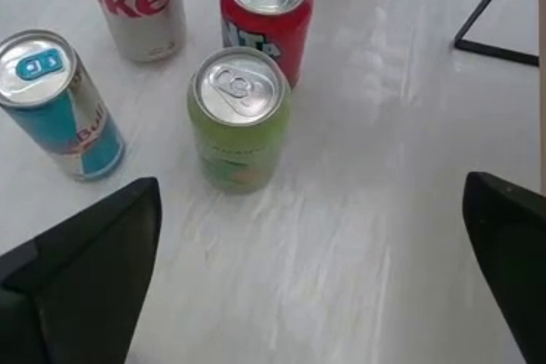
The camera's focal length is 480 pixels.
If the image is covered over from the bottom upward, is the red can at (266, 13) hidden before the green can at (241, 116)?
no
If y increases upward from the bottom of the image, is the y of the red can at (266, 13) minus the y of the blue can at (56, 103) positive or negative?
positive
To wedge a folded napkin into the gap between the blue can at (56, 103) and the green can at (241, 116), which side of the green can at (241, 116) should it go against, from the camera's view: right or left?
left
